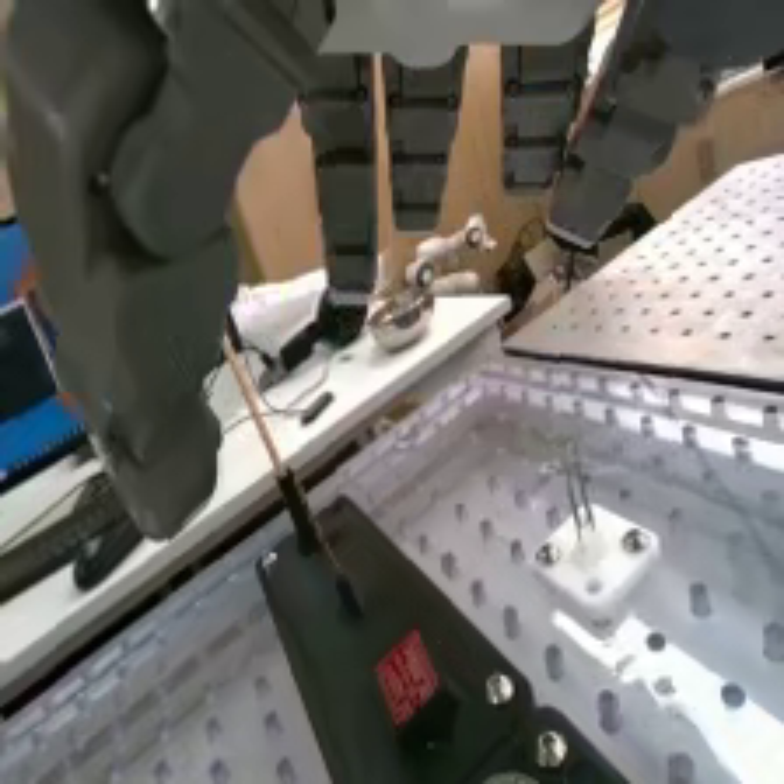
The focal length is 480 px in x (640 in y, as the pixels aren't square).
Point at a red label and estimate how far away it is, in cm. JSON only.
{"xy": [407, 677], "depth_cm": 16.9}
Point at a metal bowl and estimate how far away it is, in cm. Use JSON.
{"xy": [400, 320], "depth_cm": 80.0}
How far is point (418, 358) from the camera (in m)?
0.746
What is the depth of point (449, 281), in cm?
268.1
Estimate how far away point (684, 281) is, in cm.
39.1
